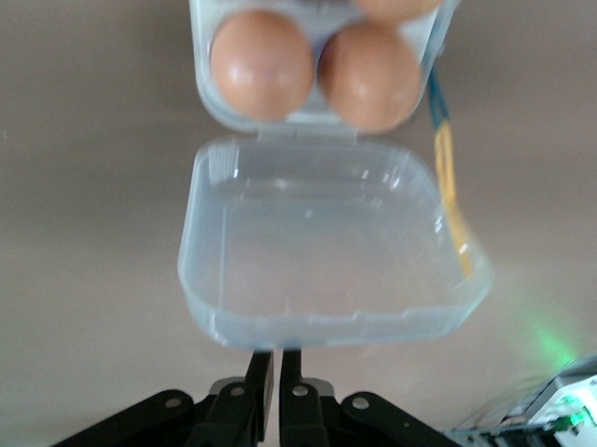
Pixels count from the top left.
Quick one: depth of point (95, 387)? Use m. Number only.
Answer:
0.393
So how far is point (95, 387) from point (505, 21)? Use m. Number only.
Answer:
0.483
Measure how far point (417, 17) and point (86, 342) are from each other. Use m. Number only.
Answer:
0.360
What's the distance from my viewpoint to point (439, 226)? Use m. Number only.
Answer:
0.245
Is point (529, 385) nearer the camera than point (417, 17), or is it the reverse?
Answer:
point (417, 17)
